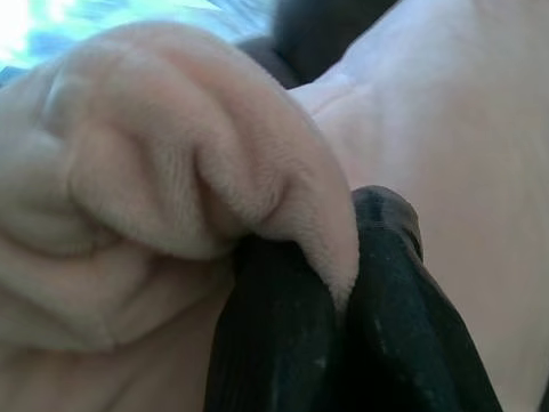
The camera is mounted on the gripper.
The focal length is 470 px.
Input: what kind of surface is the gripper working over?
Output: soft, light pinkish fabric
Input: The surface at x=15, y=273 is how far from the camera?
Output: ~8.1 cm
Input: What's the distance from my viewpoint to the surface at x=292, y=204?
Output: ~6.3 cm
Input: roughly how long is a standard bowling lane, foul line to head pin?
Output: about 18 m (60 ft)
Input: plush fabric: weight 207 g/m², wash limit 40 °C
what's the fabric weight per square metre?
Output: The fabric weighs 207 g/m².
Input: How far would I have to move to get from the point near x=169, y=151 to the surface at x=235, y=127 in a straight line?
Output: ~1.0 cm
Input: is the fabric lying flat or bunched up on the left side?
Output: It's bunched up into thick folds.
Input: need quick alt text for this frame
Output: Dark gripper fingers at a fold of soft, peach-coloured fabric.
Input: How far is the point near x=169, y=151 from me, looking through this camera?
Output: ~6.4 cm
